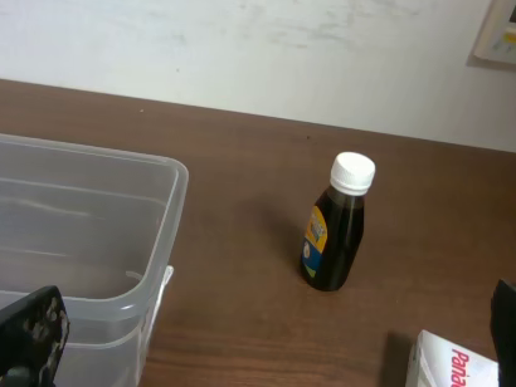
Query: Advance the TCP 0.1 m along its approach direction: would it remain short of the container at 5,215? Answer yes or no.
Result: yes
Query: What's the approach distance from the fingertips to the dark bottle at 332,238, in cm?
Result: 18.8 cm or so.
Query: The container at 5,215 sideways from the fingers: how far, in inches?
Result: Best guess: 7.5 in to the left.
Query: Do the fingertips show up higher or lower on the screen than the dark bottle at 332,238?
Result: In the shot, the fingertips appear lower than the dark bottle at 332,238.
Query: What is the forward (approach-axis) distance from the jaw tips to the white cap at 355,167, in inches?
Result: Around 7.6 in forward.
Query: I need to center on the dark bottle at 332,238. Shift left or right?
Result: Right!
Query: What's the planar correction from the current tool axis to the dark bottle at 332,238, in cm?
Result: Move 5.2 cm to the right and 11.3 cm down.
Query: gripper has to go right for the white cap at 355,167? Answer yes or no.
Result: yes
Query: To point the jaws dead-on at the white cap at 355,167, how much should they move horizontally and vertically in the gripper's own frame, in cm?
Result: The in-plane displacement from the gripper axis to the white cap at 355,167 amounts to 6.5 cm to the right and 5.7 cm down.
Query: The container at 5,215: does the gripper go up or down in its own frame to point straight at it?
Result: In the end effector's frame, the vertical direction toward the container at 5,215 is down.
